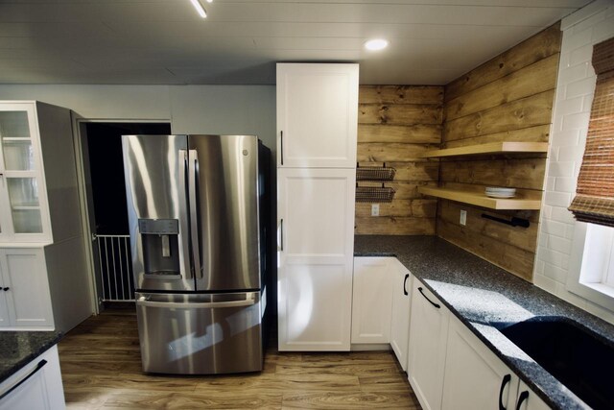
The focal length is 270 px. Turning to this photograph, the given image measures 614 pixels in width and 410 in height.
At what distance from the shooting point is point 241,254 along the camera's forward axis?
73.8 inches

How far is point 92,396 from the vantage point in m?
1.83

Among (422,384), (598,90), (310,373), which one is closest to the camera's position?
(598,90)

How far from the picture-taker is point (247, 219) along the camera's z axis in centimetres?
185

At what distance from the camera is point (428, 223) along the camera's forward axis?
2615mm

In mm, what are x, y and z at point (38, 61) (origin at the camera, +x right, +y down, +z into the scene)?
(-2017, -1075, 2002)

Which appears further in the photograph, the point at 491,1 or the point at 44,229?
the point at 44,229

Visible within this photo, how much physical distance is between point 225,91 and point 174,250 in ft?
5.29

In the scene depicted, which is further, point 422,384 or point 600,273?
point 422,384

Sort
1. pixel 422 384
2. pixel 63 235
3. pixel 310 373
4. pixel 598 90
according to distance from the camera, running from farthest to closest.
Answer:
pixel 63 235
pixel 310 373
pixel 422 384
pixel 598 90

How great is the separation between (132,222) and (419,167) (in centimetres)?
242

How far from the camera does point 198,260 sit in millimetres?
1836

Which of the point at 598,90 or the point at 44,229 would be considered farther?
the point at 44,229

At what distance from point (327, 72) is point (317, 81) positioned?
0.31 feet

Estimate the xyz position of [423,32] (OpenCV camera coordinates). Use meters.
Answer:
(0.66, -0.97, 1.50)

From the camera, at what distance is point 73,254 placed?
103 inches

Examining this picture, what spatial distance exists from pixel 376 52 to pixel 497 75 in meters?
0.85

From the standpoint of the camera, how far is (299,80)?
75.5 inches

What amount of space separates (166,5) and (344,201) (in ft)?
4.99

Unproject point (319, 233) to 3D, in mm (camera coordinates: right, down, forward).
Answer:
(99, 221, 2043)

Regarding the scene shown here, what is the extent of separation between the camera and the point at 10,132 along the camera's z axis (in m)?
2.31

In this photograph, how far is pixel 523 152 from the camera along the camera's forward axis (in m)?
1.50

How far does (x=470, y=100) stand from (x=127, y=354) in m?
3.50
